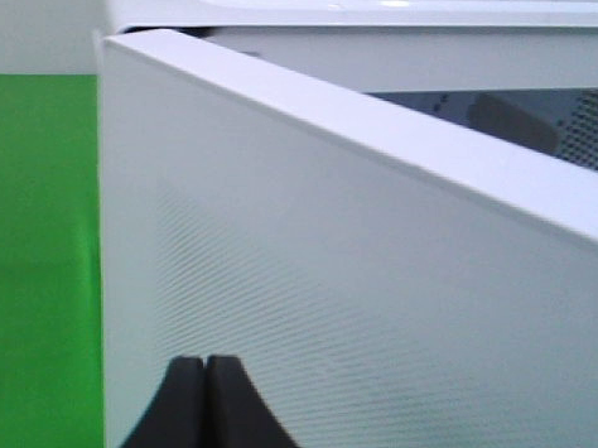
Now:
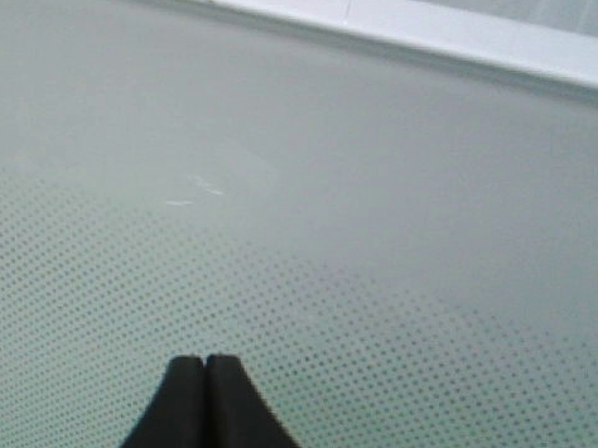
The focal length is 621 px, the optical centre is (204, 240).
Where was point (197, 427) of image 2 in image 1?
on the gripper
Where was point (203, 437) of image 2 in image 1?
on the gripper
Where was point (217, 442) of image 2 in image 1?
on the gripper
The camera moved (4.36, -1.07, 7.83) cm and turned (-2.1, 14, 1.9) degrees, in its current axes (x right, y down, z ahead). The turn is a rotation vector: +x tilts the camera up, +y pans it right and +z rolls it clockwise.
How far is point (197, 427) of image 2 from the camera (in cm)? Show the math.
Same point in image 1: it moves with the camera, so can't triangulate
Depth by eye ≈ 9.2 cm
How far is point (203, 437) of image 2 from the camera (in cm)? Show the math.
Same point in image 1: it moves with the camera, so can't triangulate
Depth by eye ≈ 9.5 cm
